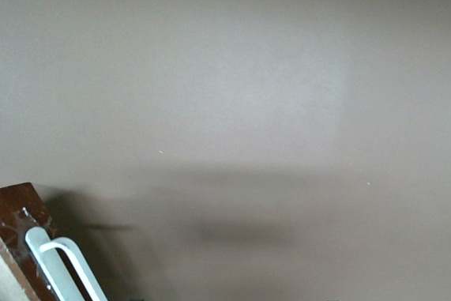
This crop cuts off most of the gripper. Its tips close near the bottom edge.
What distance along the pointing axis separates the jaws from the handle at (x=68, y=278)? 19.4 centimetres
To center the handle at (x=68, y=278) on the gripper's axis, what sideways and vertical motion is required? left: 21.3 centimetres, then down: 8.4 centimetres
